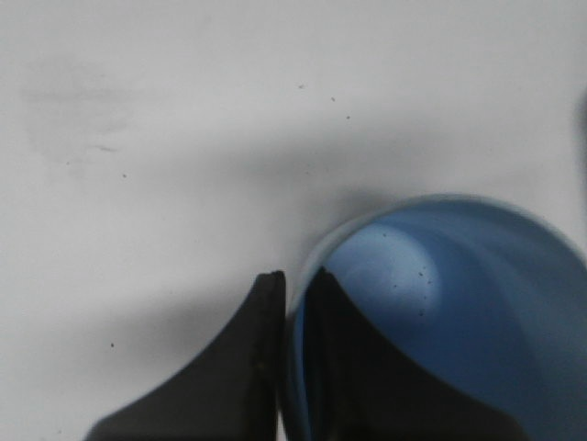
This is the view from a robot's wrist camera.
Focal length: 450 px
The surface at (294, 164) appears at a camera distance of 177 mm.
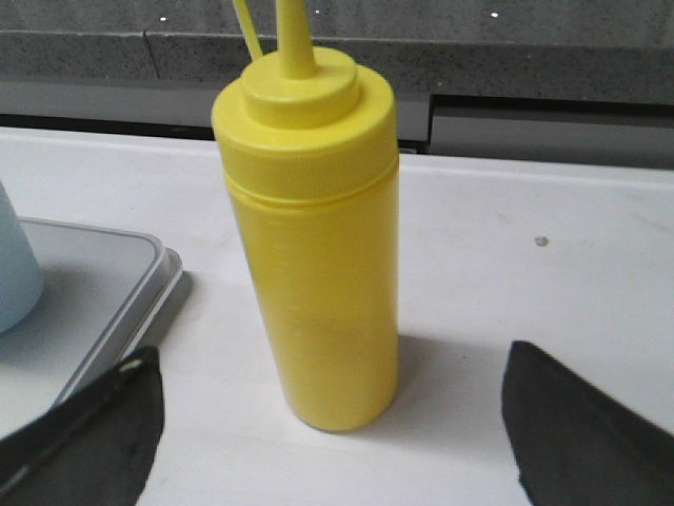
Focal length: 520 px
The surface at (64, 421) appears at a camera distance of 80 mm.
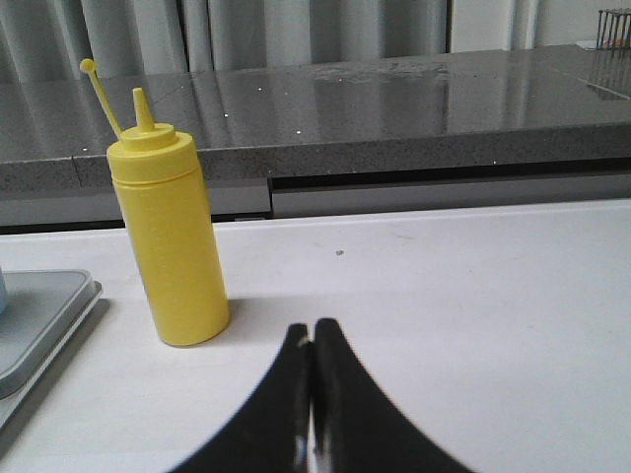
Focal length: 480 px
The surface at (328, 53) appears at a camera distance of 1144 mm.
